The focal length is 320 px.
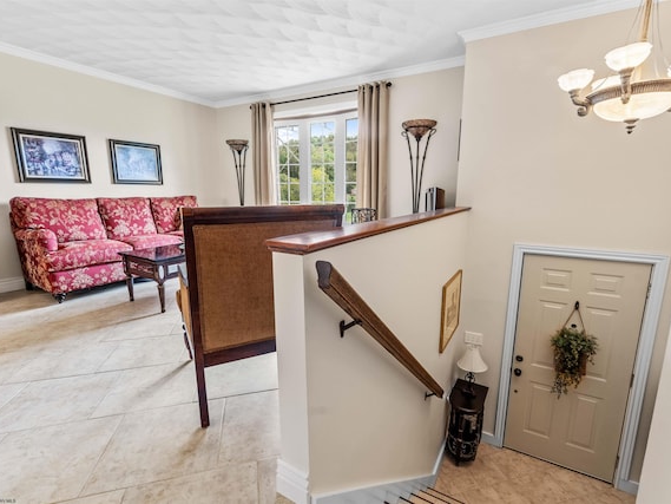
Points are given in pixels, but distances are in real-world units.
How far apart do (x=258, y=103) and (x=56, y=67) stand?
8.20 feet

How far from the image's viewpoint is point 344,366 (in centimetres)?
130

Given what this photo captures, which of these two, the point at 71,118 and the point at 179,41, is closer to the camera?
the point at 179,41

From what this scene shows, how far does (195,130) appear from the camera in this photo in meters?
5.60

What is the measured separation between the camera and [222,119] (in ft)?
18.8

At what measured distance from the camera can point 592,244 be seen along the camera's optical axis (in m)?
2.64

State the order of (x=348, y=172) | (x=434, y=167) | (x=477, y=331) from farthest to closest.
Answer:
(x=348, y=172)
(x=434, y=167)
(x=477, y=331)

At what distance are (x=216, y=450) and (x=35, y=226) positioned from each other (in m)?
3.88

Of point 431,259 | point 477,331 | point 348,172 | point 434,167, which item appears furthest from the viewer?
point 348,172

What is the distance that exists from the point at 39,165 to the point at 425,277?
4.91 m

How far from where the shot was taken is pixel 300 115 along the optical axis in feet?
16.2

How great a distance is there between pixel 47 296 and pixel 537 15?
5798mm

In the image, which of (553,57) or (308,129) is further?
(308,129)

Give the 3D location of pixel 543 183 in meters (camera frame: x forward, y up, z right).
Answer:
(2.74, 0.60, 1.81)

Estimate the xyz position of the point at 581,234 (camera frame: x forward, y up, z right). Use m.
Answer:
(2.67, 0.15, 2.09)

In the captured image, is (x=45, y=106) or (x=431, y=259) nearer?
(x=431, y=259)

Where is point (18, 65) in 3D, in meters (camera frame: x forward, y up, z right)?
(3.81, 2.18, -3.70)

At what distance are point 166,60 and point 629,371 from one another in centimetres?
578

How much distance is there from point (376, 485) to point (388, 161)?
11.4 ft

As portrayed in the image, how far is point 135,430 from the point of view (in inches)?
70.9

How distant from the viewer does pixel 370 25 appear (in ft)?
9.61

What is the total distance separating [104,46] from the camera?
11.9 ft

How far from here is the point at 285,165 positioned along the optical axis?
525 centimetres
